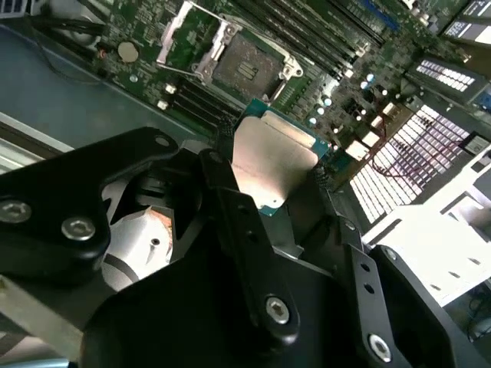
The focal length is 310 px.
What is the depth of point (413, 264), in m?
0.506
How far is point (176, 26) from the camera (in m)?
0.256
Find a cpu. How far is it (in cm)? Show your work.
Position in the image: (272, 159)
Endpoints: (236, 127), (301, 183)
Apparent span = sqrt((301 - 236)^2 + (183 - 127)^2) = 86 px
Actual span: about 4.3 cm
Distance = focal length * actual span / apparent span = 310 * 4.3 / 86 = 15.5 cm
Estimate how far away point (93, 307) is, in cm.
6.0
